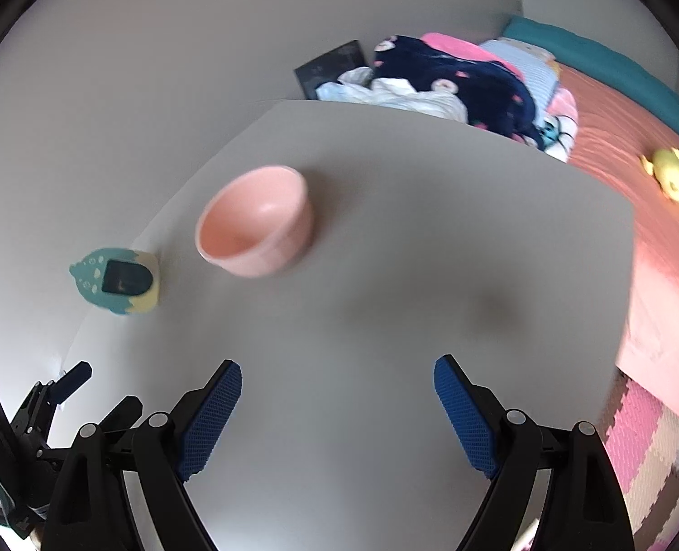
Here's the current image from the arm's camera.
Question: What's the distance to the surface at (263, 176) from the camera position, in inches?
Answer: 8.0 in

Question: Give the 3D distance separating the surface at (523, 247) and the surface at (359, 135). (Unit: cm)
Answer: 19.7 cm

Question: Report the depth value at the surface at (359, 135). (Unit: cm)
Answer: 26.7 cm

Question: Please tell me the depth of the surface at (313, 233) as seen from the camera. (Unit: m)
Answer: 0.214 m

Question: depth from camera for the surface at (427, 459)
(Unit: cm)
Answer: 11.8 cm

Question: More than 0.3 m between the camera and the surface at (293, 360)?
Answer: no

